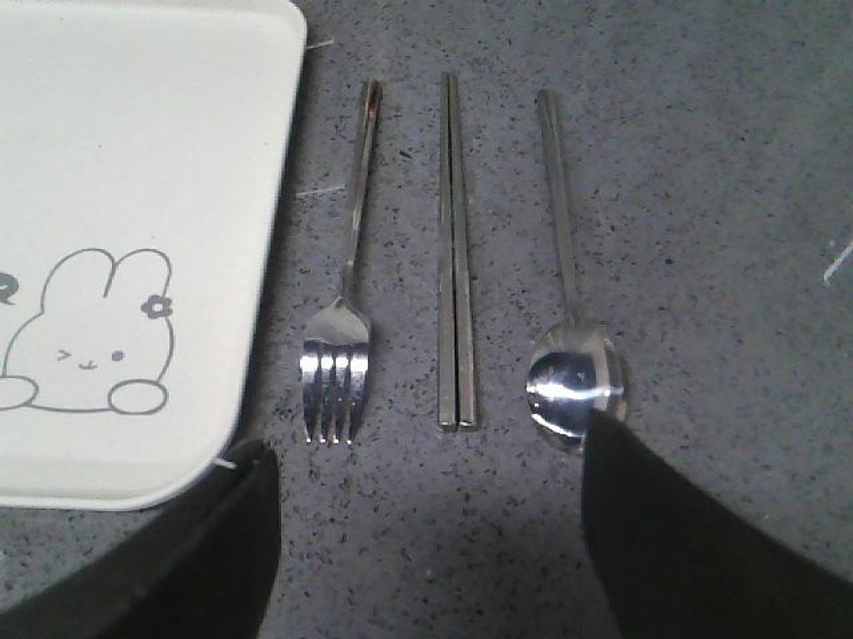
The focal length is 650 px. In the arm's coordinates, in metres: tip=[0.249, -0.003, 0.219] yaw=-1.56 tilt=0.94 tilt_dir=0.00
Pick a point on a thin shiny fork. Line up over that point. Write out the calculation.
Thin shiny fork: pixel (333, 365)
Where the gripper would land: (438, 595)
Offset right in the picture ≈ -0.036 m
Offset up in the picture ≈ 0.077 m
Picture right, in the arm's axes = (cos(yaw), sin(yaw)) = (cos(-1.56), sin(-1.56)) = (0.011, -1.000)
Picture up, in the arm's axes = (-sin(yaw), cos(yaw)) = (1.000, 0.011)
Move = offset right × picture right + offset up × picture up = -0.036 × (0.011, -1.000) + 0.077 × (1.000, 0.011) = (0.077, 0.037) m
Goal = tip + move = (0.249, -0.003) + (0.077, 0.037) = (0.326, 0.034) m
Length of the move = √(0.077² + 0.037²) = 0.085 m
Already lined up (within 0.02 m)? 0.085 ≥ 0.02, so no
